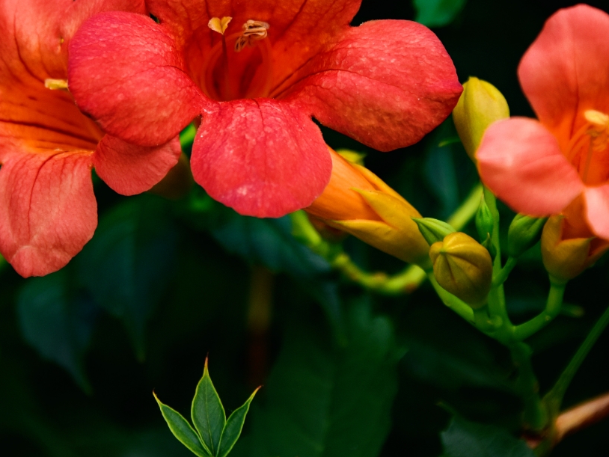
> Compared with the spot at column 126, row 265, is the spot at column 325, row 102 closer to the camera?
Yes.
> Looking at this photo, what's the depth of the petal with red veins at column 381, row 84? No need to be exact. Reply in plain English.
Measured from the camera, the petal with red veins at column 381, row 84 is 143 millimetres away.
> How far would I have to move to get from the spot at column 539, row 149 to the petal with red veins at column 381, row 84 in a straight line? No need to be exact. Reply in plain English.
The distance from the spot at column 539, row 149 to the petal with red veins at column 381, row 84 is 23 millimetres.
> Measure how far the spot at column 325, row 102 and the spot at column 57, row 196 are from each other. No need to be exact. Reply in plain English.
The actual distance between the spot at column 325, row 102 and the spot at column 57, row 196 is close to 43 millimetres.
> For this image, determine the depth of the spot at column 57, row 196. No need to be exact. Reply in plain English.
From the viewpoint of this photo, the spot at column 57, row 196 is 147 millimetres away.
